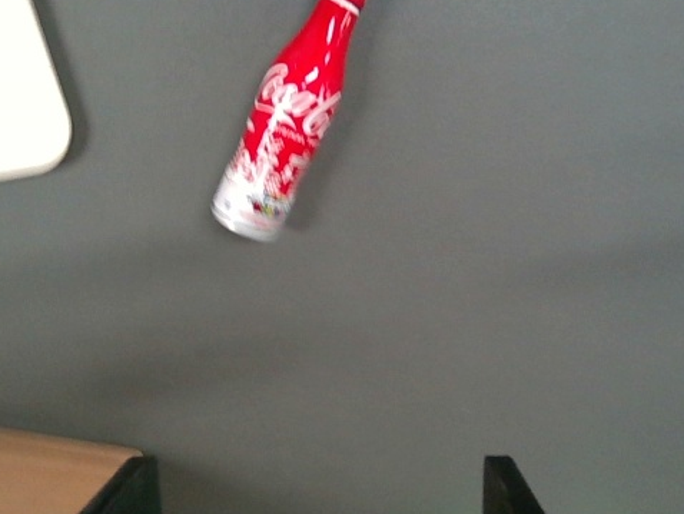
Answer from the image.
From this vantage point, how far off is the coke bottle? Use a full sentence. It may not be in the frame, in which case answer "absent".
The coke bottle appears at a camera distance of 35.9 cm.
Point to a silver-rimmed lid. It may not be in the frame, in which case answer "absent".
absent
